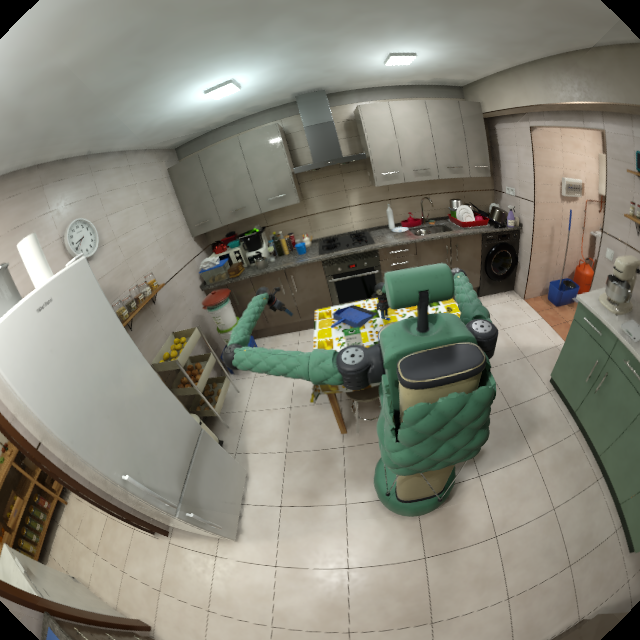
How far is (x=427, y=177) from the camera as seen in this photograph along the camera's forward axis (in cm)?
229.1

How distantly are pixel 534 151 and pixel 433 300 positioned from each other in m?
2.658

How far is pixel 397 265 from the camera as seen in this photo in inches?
103.64

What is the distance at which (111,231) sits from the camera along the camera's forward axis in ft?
4.857

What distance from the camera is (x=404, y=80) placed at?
177.3 cm

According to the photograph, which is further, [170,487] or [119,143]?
[119,143]

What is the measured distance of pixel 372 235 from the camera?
283.3 cm

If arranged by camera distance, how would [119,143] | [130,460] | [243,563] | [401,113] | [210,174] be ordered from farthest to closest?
1. [210,174]
2. [401,113]
3. [119,143]
4. [243,563]
5. [130,460]

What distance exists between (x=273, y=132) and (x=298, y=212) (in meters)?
1.035

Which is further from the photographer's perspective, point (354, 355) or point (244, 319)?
point (244, 319)

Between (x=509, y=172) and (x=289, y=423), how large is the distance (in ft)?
11.976

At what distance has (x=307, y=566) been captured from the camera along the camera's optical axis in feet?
3.493

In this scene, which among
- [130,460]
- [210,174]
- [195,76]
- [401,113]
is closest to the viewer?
[130,460]

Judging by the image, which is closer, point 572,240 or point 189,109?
point 189,109

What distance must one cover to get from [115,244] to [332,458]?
2.386m

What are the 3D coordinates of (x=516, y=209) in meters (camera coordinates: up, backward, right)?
(1.324, -2.237, 2.354)

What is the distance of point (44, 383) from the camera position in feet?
1.595

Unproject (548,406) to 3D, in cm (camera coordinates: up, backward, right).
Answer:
(-71.1, -142.8, 187.8)

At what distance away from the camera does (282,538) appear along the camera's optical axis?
49.38 inches

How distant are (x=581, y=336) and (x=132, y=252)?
3572 mm

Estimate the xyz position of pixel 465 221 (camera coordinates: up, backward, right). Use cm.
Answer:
(111.9, -244.3, 165.3)

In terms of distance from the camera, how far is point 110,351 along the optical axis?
0.839 meters

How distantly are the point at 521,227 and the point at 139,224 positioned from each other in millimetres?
4049
